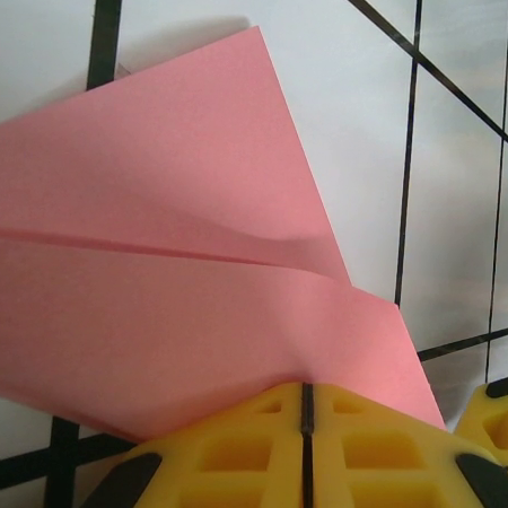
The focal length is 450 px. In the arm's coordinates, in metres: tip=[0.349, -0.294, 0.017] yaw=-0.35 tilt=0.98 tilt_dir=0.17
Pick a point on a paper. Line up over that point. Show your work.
Paper: pixel (169, 252)
Spot straight below the gripper: (278, 395)
Gap right in the image ≈ -0.029 m
Gap up in the image ≈ 0.033 m
Image right, in the arm's axes = (cos(yaw), sin(yaw)) = (cos(-0.35), sin(-0.35)) = (0.939, -0.343)
Image up, in the arm's axes = (-sin(yaw), cos(yaw)) = (0.343, 0.939)
Move = gap right * image right + gap up * image up = -0.029 * (0.939, -0.343) + 0.033 * (0.343, 0.939) = (-0.016, 0.041) m
Target = tip + move = (0.349, -0.294) + (-0.016, 0.041) = (0.333, -0.253) m
Distance to move = sqrt((-0.016)^2 + 0.041^2) = 0.044 m
Lined up to begin with (within 0.02 m)? 0.044 >= 0.02, so no
